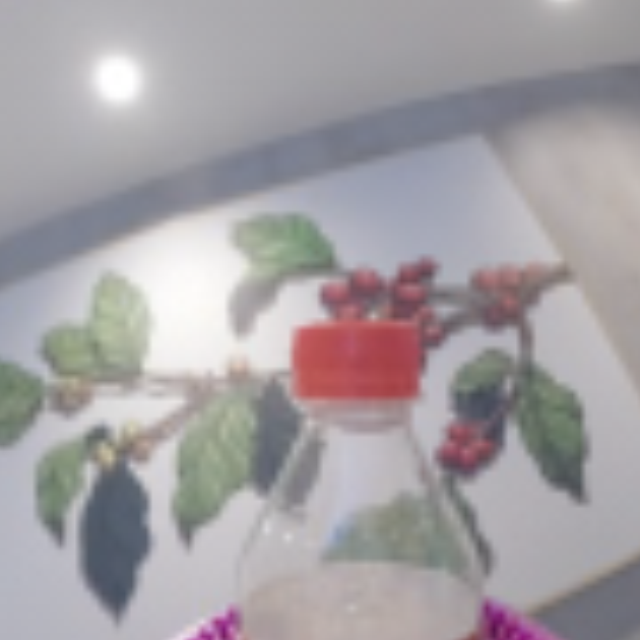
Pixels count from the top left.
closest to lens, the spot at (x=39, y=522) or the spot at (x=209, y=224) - the spot at (x=39, y=522)
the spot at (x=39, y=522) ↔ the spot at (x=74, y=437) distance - 22 centimetres
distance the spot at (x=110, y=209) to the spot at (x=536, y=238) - 119 centimetres
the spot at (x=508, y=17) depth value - 169 centimetres
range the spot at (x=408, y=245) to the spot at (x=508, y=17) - 83 centimetres
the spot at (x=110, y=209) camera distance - 172 centimetres
